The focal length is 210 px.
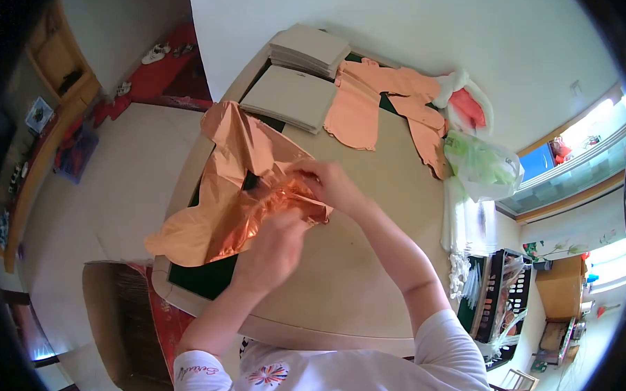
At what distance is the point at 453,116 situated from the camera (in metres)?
0.612

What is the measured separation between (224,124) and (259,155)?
13.8 centimetres

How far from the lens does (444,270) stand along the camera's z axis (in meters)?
0.466

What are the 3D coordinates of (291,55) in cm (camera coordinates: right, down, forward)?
(-6.1, -39.6, 51.0)

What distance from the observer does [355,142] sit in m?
0.511

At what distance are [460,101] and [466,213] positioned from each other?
450 millimetres

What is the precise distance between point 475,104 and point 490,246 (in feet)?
1.792

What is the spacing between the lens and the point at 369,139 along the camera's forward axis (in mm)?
521

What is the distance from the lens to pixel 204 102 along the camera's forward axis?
47.71 inches

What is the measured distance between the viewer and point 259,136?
43.8cm

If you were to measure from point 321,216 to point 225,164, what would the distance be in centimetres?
23.4

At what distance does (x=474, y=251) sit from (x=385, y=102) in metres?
0.532

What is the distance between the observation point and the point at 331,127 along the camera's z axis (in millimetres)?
510

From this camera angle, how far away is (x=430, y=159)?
0.551 metres

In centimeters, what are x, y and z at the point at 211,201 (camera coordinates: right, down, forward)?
(-21.1, 1.2, 40.8)

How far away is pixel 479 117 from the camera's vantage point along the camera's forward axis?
1.995ft

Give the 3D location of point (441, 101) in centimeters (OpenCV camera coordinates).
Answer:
(47.3, -35.2, 63.0)
